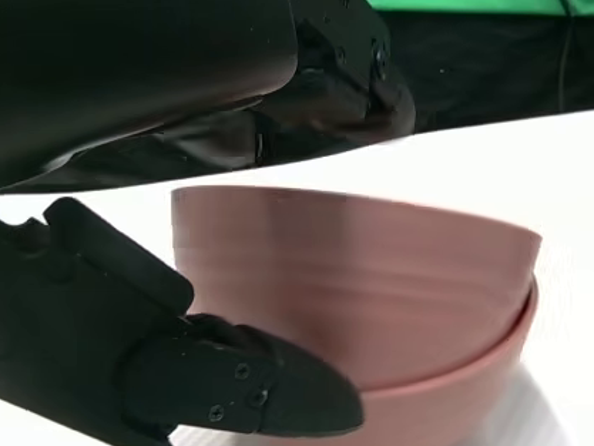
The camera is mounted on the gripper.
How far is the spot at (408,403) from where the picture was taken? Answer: 147 mm.
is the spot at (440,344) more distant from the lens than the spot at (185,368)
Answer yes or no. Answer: Yes.
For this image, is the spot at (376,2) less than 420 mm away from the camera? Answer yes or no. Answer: No.
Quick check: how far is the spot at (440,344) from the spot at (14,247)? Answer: 104 mm.
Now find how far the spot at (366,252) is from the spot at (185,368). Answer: 54 mm.
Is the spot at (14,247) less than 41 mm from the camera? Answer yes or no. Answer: No.
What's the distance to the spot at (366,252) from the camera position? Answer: 136 mm.
